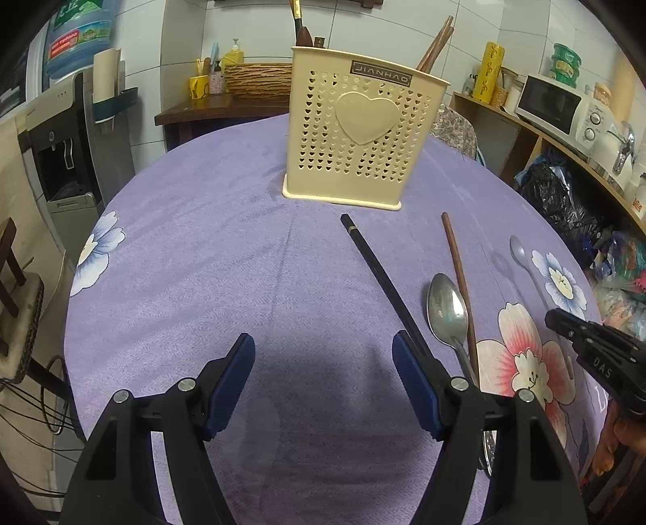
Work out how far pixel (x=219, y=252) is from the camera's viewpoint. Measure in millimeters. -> 182
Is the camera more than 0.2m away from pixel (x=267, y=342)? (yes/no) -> No.
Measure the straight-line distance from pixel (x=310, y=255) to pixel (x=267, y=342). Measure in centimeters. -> 8.1
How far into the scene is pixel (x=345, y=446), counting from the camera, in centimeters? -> 10.6
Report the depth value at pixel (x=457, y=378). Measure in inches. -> 2.9
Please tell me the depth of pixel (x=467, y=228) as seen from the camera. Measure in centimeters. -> 26.9
